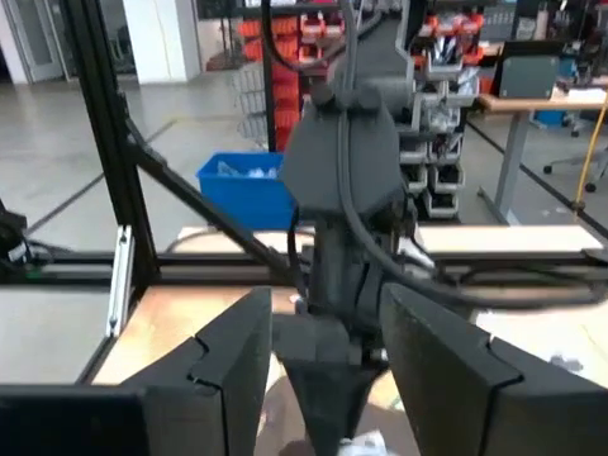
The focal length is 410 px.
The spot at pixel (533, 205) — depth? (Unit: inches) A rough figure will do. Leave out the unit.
105
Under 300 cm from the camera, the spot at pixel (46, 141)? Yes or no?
no
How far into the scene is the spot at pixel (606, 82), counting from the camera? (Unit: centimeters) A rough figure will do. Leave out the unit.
226
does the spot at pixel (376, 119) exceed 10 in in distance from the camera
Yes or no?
no
